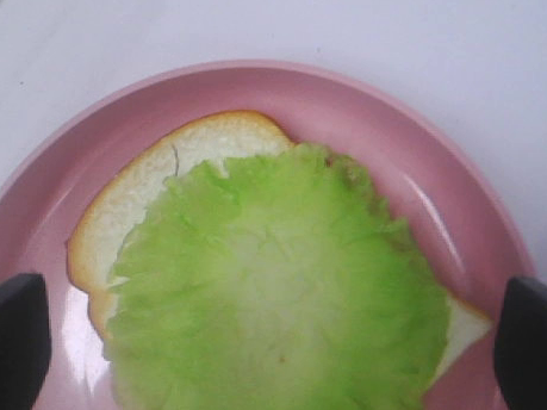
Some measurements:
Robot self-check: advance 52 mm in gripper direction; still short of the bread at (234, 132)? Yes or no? yes
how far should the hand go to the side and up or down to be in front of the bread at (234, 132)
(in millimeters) left: 13 mm / up: 3 mm
